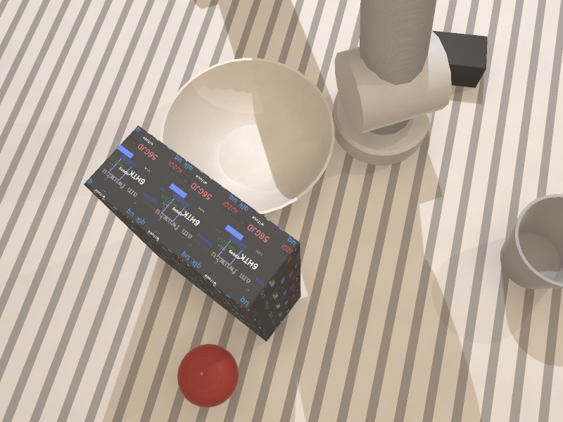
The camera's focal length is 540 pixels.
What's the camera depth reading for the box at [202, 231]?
about 38.3 cm
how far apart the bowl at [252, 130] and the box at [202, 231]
about 28.8 cm
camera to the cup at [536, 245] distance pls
about 59.1 cm
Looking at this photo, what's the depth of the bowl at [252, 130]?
about 64.8 cm
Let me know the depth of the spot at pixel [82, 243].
about 61.4 cm
